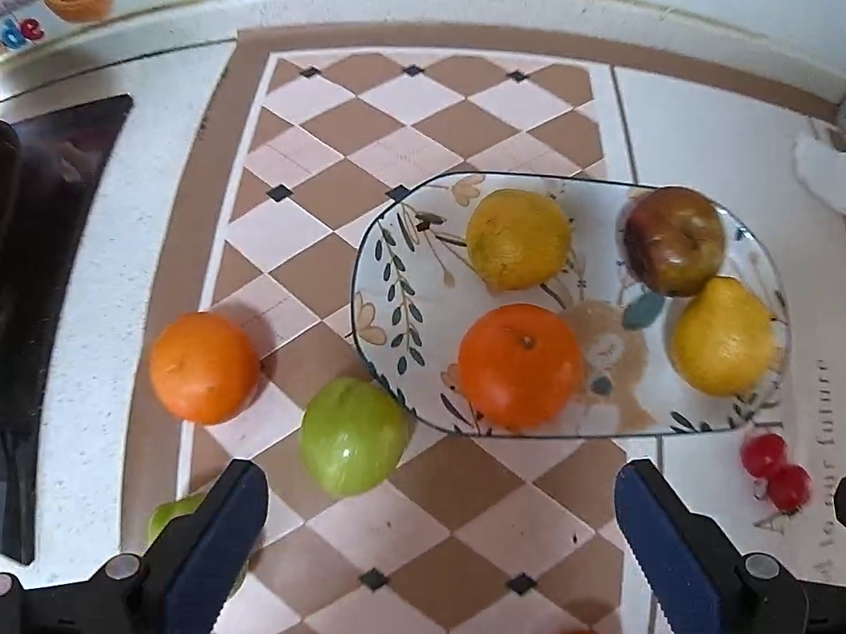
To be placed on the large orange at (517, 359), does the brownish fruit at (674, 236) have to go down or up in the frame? Down
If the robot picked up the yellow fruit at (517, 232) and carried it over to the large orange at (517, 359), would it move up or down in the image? Down
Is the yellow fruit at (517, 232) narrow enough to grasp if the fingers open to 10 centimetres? Yes
